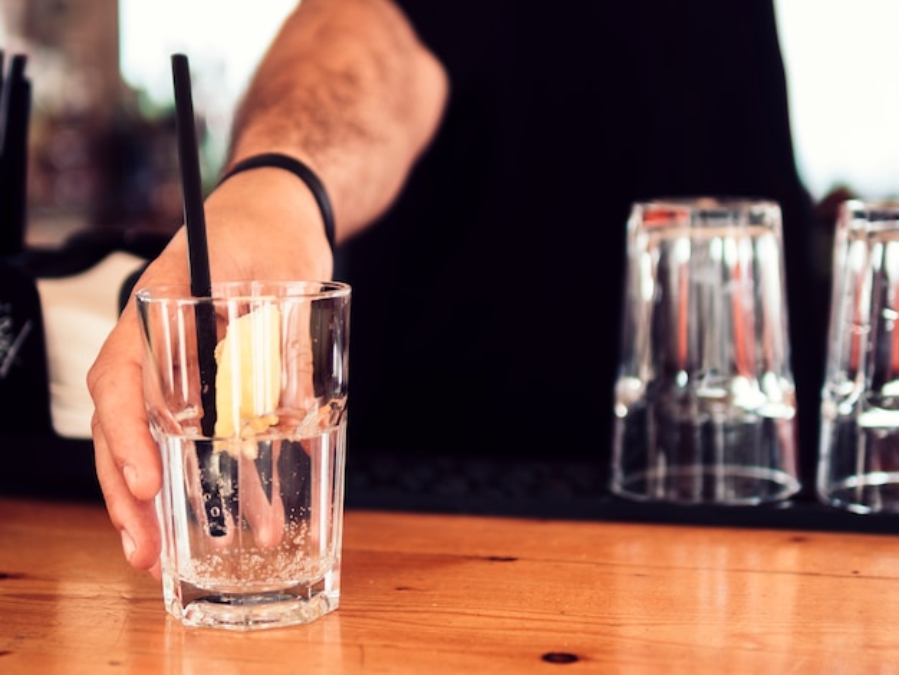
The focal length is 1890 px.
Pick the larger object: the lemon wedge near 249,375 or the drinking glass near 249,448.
drinking glass

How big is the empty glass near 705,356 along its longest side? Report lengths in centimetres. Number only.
13.9

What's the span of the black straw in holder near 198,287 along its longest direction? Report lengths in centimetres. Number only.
17.0

